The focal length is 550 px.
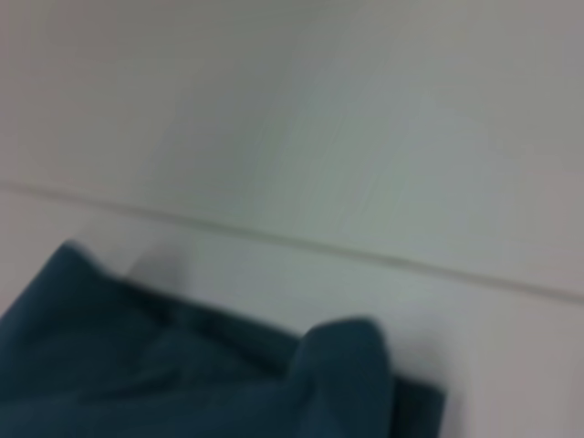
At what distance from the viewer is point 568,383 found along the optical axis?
0.302 meters

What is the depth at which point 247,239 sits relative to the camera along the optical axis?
0.393m

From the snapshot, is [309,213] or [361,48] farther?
[361,48]

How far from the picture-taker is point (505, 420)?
296mm

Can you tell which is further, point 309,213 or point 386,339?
point 309,213

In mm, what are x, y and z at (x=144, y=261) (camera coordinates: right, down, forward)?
(-109, 28, 395)

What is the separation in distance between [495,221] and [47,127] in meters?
0.388

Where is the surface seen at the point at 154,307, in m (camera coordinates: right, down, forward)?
(-0.094, 0.057, 0.367)

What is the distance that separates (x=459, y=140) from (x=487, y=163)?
0.101 ft

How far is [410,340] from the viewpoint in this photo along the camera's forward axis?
330 mm

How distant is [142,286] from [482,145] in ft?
0.878

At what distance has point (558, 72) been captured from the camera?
456 millimetres

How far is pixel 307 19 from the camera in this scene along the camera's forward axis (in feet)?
1.810

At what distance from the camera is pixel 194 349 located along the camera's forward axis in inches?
13.40

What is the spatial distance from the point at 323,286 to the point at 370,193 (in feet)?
0.275

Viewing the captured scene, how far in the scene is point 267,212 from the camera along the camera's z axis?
0.406 meters

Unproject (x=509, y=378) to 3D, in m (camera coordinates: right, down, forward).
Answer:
(0.117, 0.087, 0.309)

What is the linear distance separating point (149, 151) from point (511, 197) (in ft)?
0.939

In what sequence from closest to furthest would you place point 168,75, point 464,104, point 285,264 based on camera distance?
1. point 285,264
2. point 464,104
3. point 168,75

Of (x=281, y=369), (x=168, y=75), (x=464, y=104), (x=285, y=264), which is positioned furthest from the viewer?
(x=168, y=75)

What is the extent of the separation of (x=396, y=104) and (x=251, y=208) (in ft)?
0.501

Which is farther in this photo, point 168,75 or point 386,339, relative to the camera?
point 168,75

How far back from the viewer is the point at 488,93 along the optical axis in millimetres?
452
